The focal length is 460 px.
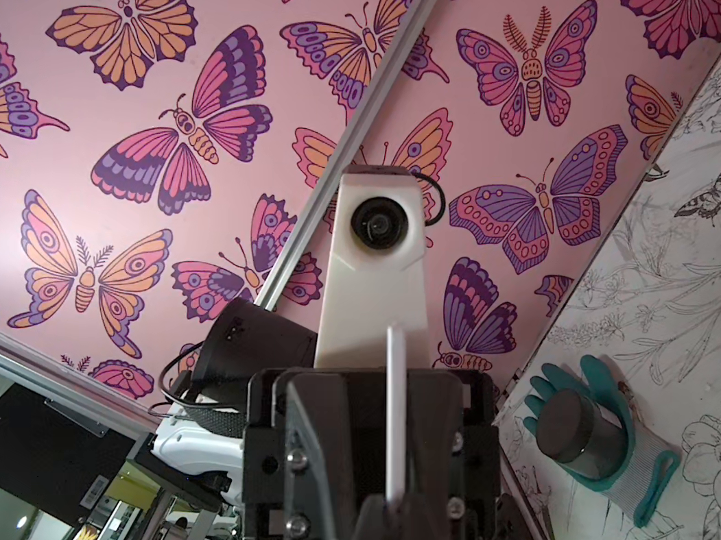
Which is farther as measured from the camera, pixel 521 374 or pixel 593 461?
pixel 521 374

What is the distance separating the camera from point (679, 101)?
0.69m

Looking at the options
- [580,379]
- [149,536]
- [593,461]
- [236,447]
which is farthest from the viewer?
[149,536]

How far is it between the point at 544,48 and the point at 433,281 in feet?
1.23

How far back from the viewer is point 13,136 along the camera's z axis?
71.3cm

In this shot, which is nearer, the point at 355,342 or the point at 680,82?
the point at 355,342

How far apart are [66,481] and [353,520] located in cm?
91.5

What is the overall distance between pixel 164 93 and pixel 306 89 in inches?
8.13

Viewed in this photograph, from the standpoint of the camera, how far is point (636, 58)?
67.6 centimetres

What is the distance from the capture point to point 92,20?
679 mm

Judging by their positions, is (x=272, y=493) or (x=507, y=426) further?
(x=507, y=426)

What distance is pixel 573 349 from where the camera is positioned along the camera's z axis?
0.60 meters

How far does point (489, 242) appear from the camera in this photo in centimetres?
73.8

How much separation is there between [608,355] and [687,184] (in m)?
0.22

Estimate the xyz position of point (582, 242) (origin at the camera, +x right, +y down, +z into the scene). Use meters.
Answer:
(0.367, -0.042, 0.736)

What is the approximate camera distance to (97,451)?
88.8 centimetres

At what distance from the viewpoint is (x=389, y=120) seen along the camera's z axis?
69.8 centimetres

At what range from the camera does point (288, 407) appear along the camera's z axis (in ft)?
0.56

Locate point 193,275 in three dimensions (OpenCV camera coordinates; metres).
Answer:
(-0.261, 0.007, 0.754)

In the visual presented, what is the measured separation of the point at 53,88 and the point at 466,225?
0.64 m

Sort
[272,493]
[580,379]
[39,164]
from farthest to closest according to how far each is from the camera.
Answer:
[39,164] > [580,379] > [272,493]

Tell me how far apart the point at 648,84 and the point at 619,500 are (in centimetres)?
57.5

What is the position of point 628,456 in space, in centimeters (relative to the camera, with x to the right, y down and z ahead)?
(26.5, 17.1, 43.9)
